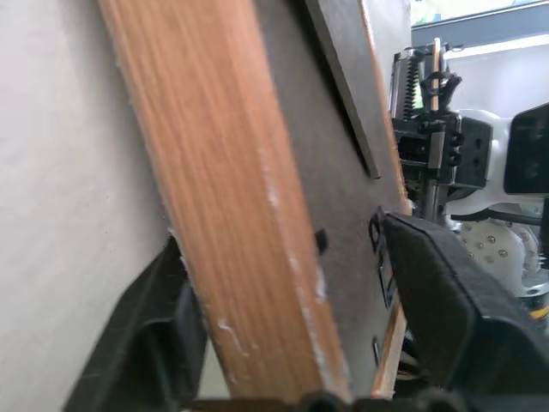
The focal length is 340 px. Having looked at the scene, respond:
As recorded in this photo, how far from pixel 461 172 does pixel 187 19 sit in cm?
16.1

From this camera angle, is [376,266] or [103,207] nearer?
[103,207]

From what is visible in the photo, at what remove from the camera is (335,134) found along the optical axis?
3.92 inches

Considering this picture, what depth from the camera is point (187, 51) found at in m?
0.062

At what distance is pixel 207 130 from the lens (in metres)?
0.062

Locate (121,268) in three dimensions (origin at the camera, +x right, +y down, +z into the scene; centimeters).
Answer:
(-3.8, 1.5, 8.4)

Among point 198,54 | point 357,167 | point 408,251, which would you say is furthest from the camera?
point 357,167

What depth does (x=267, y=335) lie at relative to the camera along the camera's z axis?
0.065 m

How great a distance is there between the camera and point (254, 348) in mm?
67

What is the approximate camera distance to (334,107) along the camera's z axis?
0.335ft

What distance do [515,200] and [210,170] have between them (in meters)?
0.180

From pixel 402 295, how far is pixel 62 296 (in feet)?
0.262

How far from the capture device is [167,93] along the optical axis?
64 mm

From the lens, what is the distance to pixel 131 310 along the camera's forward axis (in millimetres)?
66

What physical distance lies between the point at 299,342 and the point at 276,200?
0.027 metres

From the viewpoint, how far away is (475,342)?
0.199 ft

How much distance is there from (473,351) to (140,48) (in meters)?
0.084

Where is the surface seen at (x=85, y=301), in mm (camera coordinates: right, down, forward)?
(-43, 21, 76)

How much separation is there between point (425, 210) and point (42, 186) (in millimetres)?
164

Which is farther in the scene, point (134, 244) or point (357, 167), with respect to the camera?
point (357, 167)

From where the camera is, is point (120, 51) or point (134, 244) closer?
point (120, 51)

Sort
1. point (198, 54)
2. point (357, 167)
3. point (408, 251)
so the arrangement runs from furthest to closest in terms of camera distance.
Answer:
1. point (357, 167)
2. point (408, 251)
3. point (198, 54)

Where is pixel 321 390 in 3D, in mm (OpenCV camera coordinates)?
(9, 34, 63)
